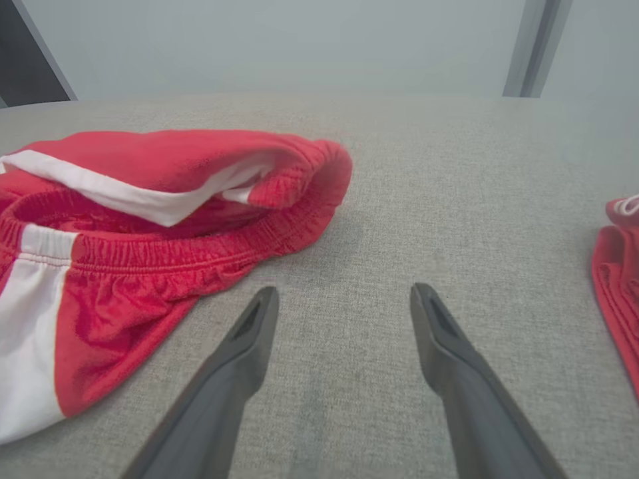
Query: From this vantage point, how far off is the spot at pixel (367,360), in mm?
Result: That's 145 mm.
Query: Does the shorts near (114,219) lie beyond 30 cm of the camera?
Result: Nope.
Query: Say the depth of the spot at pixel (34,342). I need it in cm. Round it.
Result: 14 cm from the camera.
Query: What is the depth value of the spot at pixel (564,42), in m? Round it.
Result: Roughly 0.49 m from the viewpoint.
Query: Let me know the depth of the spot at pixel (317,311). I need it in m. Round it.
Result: That's 0.16 m.
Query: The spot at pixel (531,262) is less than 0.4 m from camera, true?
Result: Yep.
